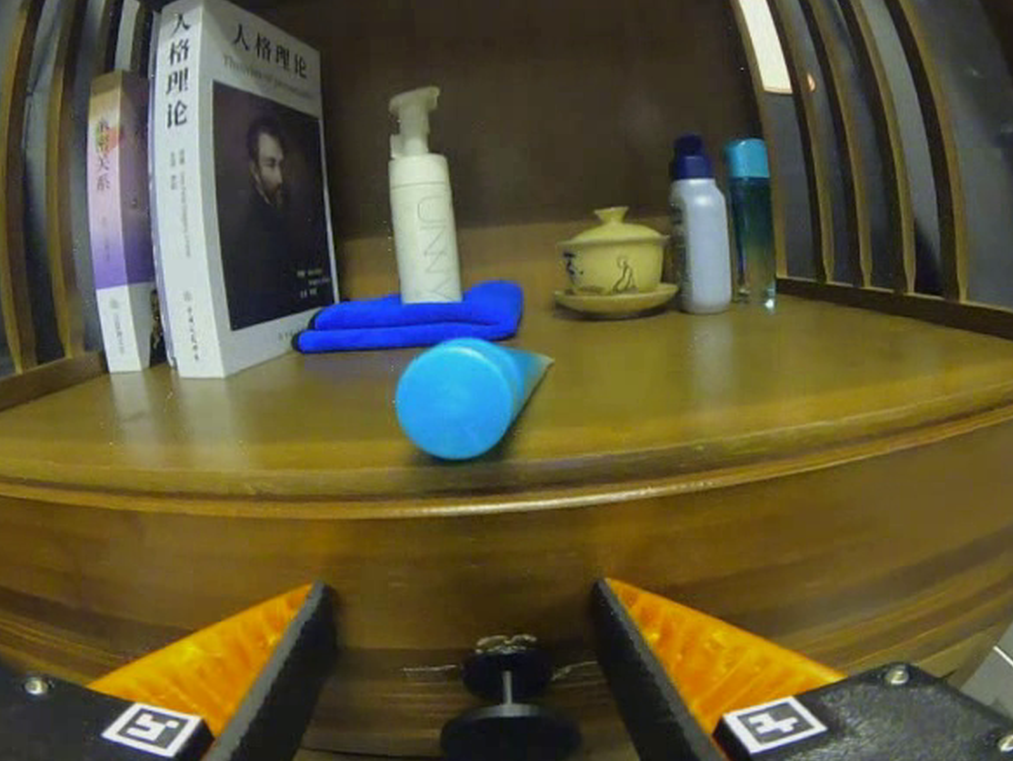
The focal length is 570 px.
The blue tube less wide than 0.7 inches? Yes or no? No
How do the folded blue cloth and the countertop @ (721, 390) compare, which is closer to the camera? The countertop
Out of the saucer and the blue tube, which is closer in? The blue tube
Which has the larger distance to the camera, the white pump bottle or the drawer? The white pump bottle
